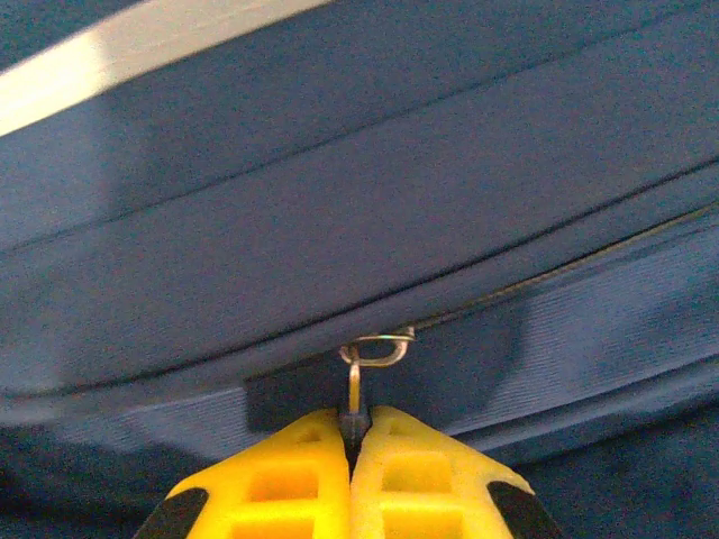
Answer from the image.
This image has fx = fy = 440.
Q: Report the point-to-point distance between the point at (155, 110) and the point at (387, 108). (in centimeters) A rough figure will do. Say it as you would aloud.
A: Four centimetres.
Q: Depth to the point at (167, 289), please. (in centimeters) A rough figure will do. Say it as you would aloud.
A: Eight centimetres.
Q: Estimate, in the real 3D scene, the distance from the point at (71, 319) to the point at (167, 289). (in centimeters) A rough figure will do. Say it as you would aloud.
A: Two centimetres.
